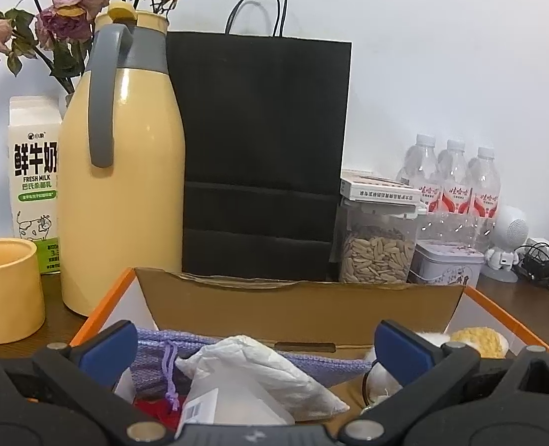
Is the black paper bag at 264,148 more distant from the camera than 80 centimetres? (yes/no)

No.

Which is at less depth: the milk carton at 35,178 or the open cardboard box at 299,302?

The open cardboard box is in front.

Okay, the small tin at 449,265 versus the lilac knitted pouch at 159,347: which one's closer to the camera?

The nearer one is the lilac knitted pouch.

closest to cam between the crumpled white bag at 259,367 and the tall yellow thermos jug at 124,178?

The crumpled white bag is in front.

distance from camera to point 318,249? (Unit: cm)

It's 48.0 centimetres away.

